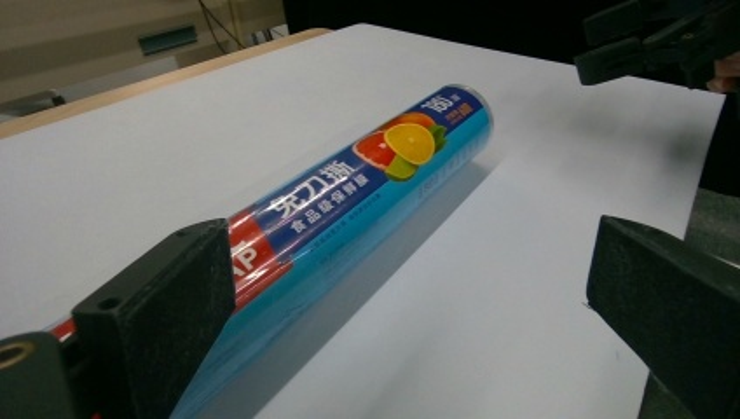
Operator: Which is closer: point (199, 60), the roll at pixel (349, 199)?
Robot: The roll at pixel (349, 199), I think.
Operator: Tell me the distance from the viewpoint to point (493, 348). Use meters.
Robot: I'd say 0.182 m.
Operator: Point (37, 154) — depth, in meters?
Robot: 0.323 m or so.
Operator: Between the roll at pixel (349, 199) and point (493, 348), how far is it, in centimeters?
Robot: Looks like 10.0 cm.
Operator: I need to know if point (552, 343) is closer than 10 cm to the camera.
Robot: no
